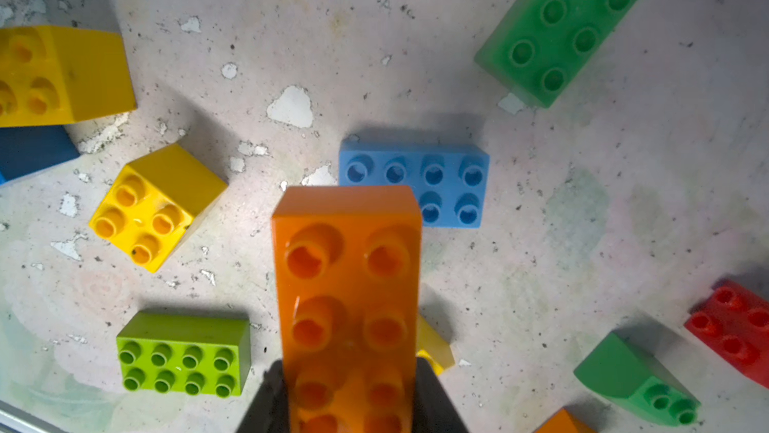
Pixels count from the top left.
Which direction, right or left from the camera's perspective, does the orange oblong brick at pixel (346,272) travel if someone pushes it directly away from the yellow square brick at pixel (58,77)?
Right.
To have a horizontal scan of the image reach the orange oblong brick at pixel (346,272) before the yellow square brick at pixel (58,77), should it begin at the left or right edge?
Right.
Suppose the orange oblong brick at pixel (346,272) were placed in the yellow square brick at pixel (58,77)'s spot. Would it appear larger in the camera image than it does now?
No.
